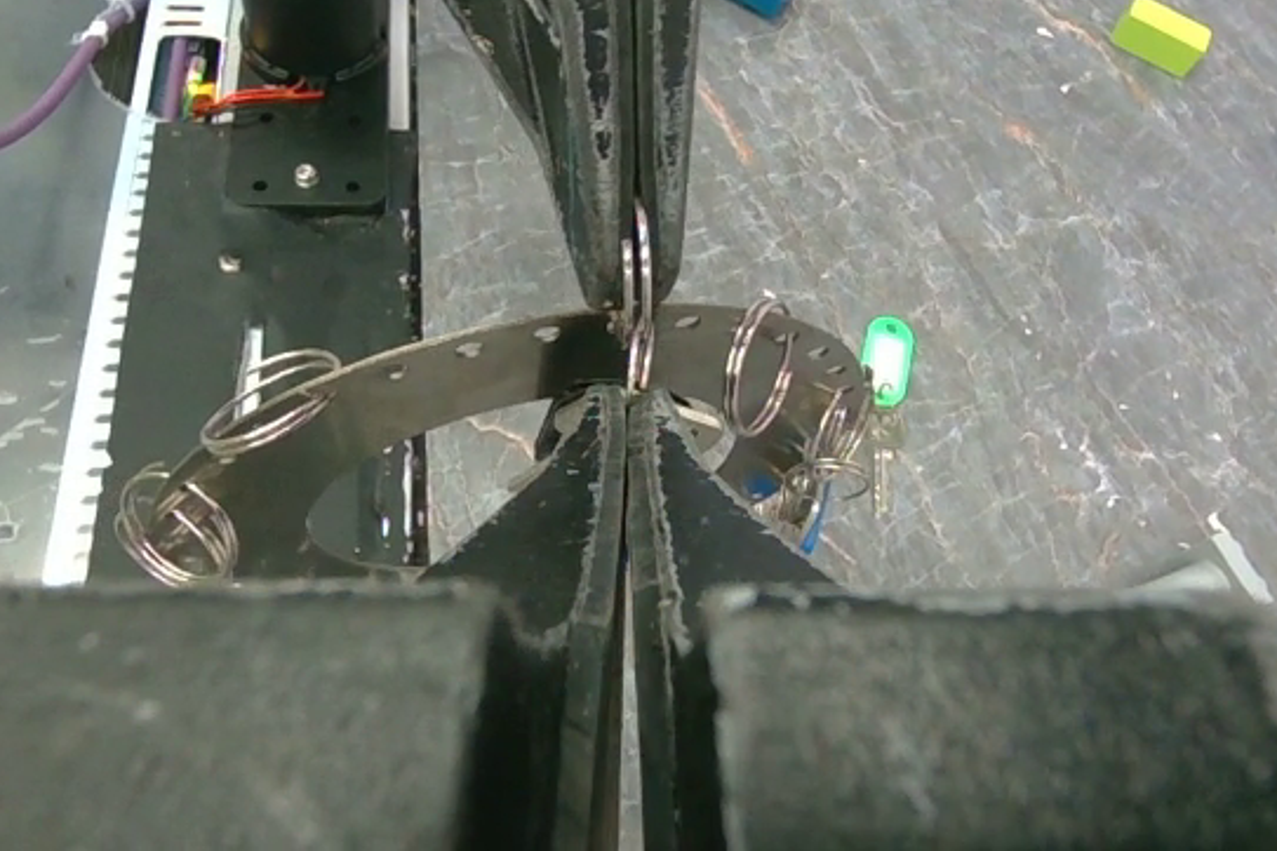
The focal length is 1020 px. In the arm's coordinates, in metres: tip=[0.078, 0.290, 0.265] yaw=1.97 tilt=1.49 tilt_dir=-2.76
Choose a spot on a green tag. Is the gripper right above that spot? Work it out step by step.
Green tag: pixel (890, 339)
Going straight down, the gripper lands at: (503, 739)
Error right in the image: about 0.166 m
Error up in the image: about 0.177 m
Image right, in the arm's axes = (cos(yaw), sin(yaw)) = (cos(1.97), sin(1.97)) = (-0.389, 0.921)
Image up, in the arm's axes = (-sin(yaw), cos(yaw)) = (-0.921, -0.389)
Move = error right * image right + error up * image up = 0.166 * (-0.389, 0.921) + 0.177 * (-0.921, -0.389) = (-0.228, 0.084) m
Target = tip + move = (0.078, 0.290) + (-0.228, 0.084) = (-0.150, 0.374) m
Distance to move = sqrt((-0.228)^2 + 0.084^2) = 0.243 m
Lined up (within 0.02 m)? 0.243 >= 0.02, so no
